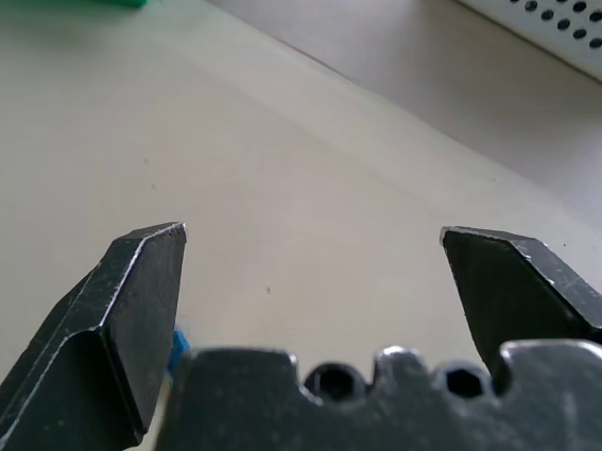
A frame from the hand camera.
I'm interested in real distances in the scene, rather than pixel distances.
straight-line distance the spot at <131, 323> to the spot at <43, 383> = 1.5 centimetres
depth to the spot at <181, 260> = 9.9 centimetres
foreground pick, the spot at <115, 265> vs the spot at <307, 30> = the spot at <115, 265>
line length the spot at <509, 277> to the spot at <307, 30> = 22.9 centimetres
